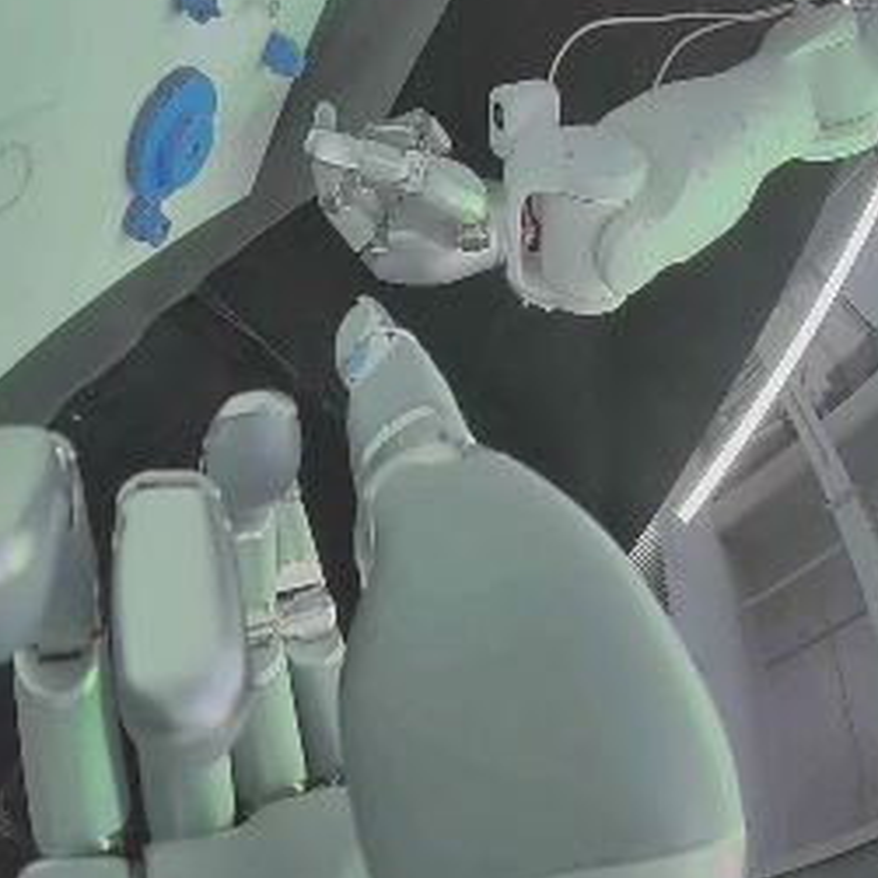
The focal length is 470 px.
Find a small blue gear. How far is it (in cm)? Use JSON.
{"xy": [176, 127], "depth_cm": 19.4}
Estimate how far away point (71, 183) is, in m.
0.164
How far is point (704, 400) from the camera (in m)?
1.130
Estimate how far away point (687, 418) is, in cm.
115.4
